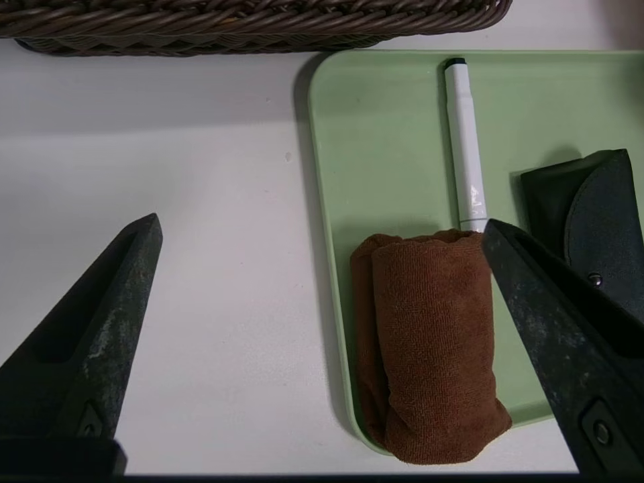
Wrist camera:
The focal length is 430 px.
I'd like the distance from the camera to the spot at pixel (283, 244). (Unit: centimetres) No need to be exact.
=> Close to 28 centimetres.
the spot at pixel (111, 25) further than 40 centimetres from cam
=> No
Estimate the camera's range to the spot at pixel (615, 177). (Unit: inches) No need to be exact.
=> Depth: 12 inches.
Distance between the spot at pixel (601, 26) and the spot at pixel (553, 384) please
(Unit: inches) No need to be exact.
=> Close to 16 inches.
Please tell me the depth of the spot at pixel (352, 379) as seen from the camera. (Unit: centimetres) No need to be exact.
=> Roughly 28 centimetres.
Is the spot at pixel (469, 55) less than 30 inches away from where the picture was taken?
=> Yes
